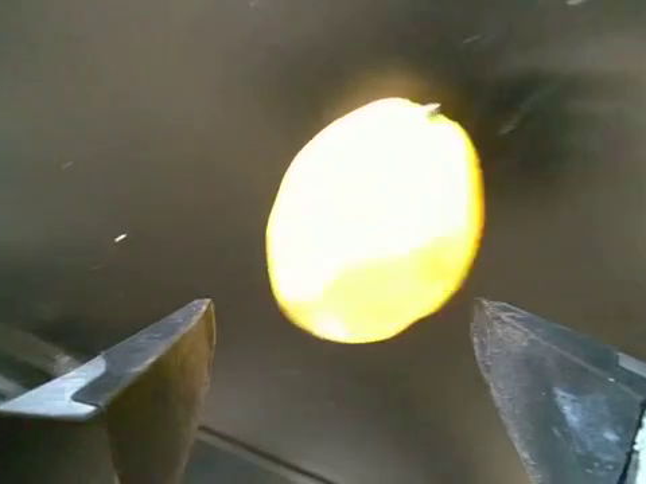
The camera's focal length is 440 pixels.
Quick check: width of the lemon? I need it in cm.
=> 6.1 cm
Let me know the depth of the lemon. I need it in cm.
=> 11.4 cm
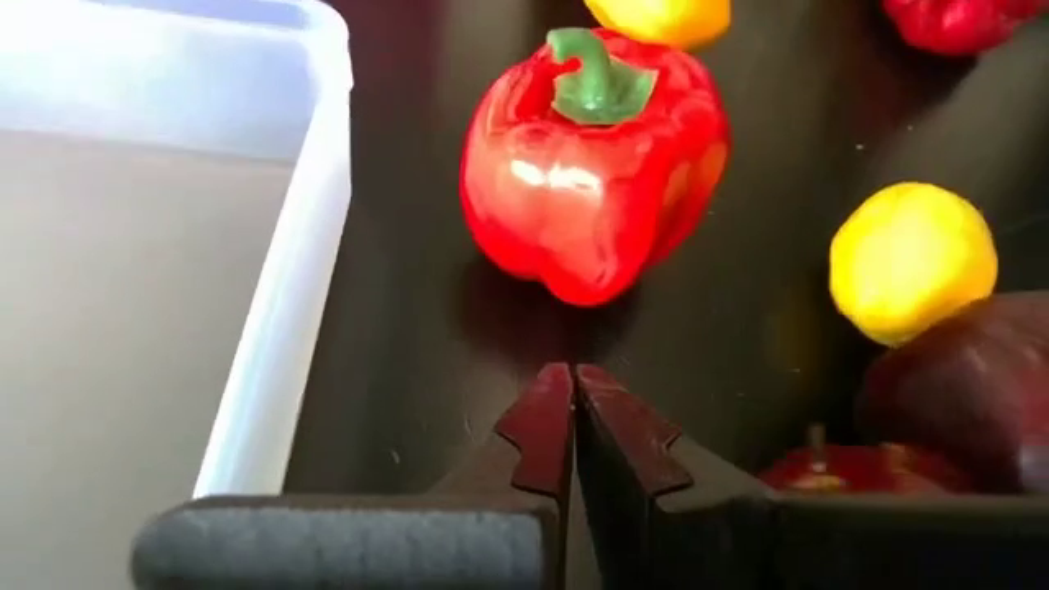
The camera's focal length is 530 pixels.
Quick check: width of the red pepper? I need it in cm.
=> 7.1 cm
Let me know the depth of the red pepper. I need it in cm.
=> 13.4 cm
